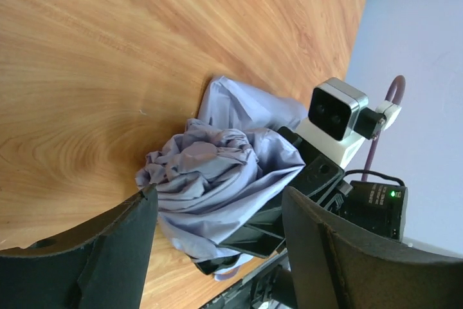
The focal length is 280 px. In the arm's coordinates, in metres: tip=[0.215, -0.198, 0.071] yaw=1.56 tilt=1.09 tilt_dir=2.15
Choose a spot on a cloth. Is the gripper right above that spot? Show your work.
Cloth: pixel (224, 167)
Spot straight below the gripper: (164, 172)
Gap right in the image ~ 0.020 m
Gap up in the image ~ 0.003 m
Image right, in the arm's axes = (cos(yaw), sin(yaw)) = (cos(1.56), sin(1.56)) = (0.011, 1.000)
Image up, in the arm's axes = (-sin(yaw), cos(yaw)) = (-1.000, 0.011)
Move = gap right * image right + gap up * image up = 0.020 * (0.011, 1.000) + 0.003 * (-1.000, 0.011) = (-0.003, 0.020) m
New position = tip + move = (0.215, -0.198) + (-0.003, 0.020) = (0.212, -0.178) m
Length of the move = sqrt((-0.003)**2 + 0.020**2) = 0.02022 m
Lined up (within 0.02 m)? 0.02022 >= 0.02, so no
